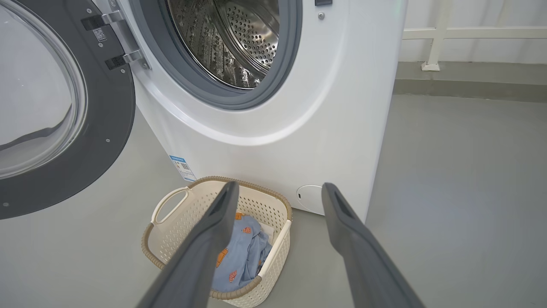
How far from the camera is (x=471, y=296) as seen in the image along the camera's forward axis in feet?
1.123

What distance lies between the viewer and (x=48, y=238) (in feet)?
1.992

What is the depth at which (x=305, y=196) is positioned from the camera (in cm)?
47.8

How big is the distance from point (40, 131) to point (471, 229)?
2.826ft

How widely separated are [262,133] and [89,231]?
611mm

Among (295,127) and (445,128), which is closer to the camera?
(295,127)

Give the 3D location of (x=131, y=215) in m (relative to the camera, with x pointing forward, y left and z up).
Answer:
(0.632, 0.424, -0.193)

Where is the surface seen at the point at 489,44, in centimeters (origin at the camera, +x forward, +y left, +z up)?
(82.6, -89.7, 44.2)

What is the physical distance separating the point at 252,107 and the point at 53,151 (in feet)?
1.232

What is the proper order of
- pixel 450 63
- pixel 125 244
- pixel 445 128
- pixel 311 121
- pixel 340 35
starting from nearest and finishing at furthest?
1. pixel 340 35
2. pixel 311 121
3. pixel 125 244
4. pixel 445 128
5. pixel 450 63

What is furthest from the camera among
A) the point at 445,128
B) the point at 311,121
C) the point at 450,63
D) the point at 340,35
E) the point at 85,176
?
the point at 450,63

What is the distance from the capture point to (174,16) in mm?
425

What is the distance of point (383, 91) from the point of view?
10.54 inches

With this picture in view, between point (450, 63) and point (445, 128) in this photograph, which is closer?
point (445, 128)

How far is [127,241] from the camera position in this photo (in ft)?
1.830

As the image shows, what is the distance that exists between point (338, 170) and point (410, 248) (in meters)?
0.234

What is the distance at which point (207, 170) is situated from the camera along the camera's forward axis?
59.2cm

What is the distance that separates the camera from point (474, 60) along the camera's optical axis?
2.893ft

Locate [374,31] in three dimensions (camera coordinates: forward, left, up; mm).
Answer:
(232, -113, 133)

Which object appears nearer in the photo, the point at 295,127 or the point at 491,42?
the point at 295,127

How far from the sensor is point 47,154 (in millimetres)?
369

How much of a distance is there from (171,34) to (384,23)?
0.396 meters

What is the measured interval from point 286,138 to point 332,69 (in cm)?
14.5
